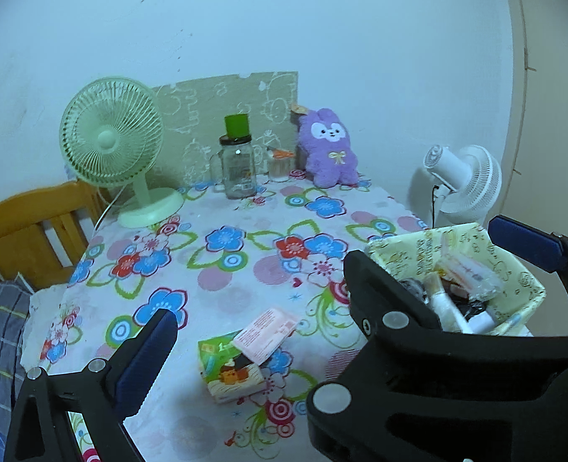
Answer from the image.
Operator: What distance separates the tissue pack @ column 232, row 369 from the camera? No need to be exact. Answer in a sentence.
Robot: In camera coordinates, the tissue pack @ column 232, row 369 has a depth of 9 inches.
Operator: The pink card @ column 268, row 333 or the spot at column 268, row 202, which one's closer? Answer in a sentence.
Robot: Of the spot at column 268, row 202 and the pink card @ column 268, row 333, the shallower in depth is the pink card @ column 268, row 333.
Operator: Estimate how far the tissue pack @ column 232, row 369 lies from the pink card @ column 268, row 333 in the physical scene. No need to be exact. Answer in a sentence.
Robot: The estimated distance from the tissue pack @ column 232, row 369 to the pink card @ column 268, row 333 is 2 inches.
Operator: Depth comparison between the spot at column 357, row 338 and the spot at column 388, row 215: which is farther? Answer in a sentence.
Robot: Between the spot at column 357, row 338 and the spot at column 388, row 215, the greater distance from the camera belongs to the spot at column 388, row 215.
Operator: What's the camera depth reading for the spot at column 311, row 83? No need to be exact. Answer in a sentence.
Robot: From the look of it, the spot at column 311, row 83 is 24 inches from the camera.
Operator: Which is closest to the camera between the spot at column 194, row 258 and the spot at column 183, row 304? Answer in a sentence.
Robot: Weighing the spot at column 194, row 258 against the spot at column 183, row 304 for camera distance, the nearer is the spot at column 183, row 304.
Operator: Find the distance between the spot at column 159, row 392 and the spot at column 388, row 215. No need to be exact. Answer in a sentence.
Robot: The spot at column 388, row 215 lies at a distance from the spot at column 159, row 392 of about 20 inches.
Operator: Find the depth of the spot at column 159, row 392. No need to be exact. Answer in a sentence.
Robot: The spot at column 159, row 392 has a depth from the camera of 8 inches.
